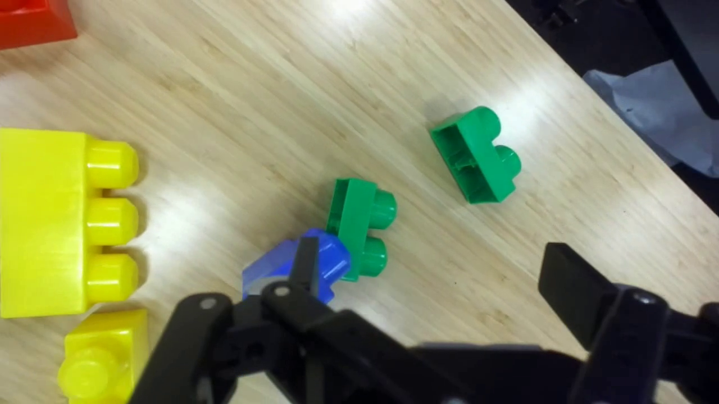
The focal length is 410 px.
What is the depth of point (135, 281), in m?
0.234
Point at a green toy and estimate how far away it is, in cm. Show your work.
Position in the image: (355, 224)
Edges: (348, 280), (369, 181)
Apparent size = sqrt((369 - 348)**2 + (280 - 181)**2) = 101 px
Physical size ~ 6.0 cm
Distance = focal length * physical size / apparent size = 410 * 6.0 / 101 = 24.4 cm
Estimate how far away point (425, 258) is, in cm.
29.4
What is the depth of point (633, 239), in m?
0.346
